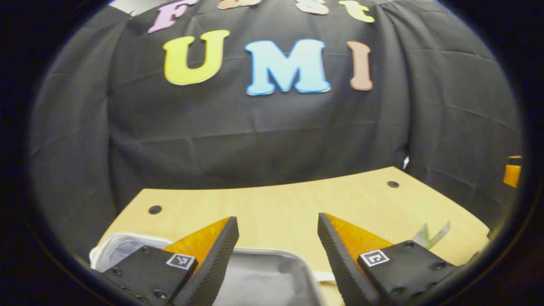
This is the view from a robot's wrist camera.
<question>the depth at pixel (188,87)?</question>
<answer>Around 67.2 cm.</answer>
<question>Checking: how far is pixel (300,249) from my camera right now?</question>
<answer>The depth is 33.0 cm.</answer>
<question>Which sits in front relative to the camera, pixel (358,185) or pixel (205,224)?</question>
<answer>Going with pixel (205,224).</answer>
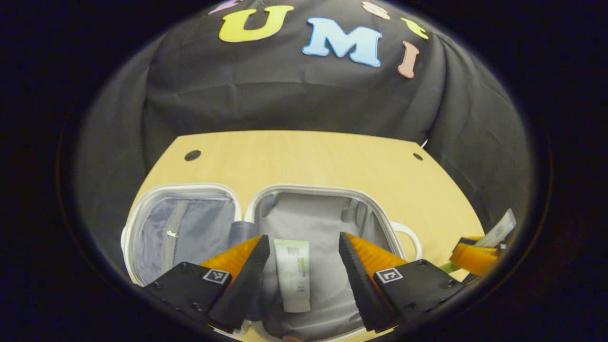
<question>the depth at the suitcase at (266,208)?</question>
<answer>Around 26.4 cm.</answer>
<question>Checking: how far is the wooden table at (332,161) from my camera right now?</question>
<answer>The depth is 48.0 cm.</answer>
<question>Which sits in front relative to the camera, pixel (256,132) or pixel (415,103)?</question>
<answer>Going with pixel (256,132).</answer>
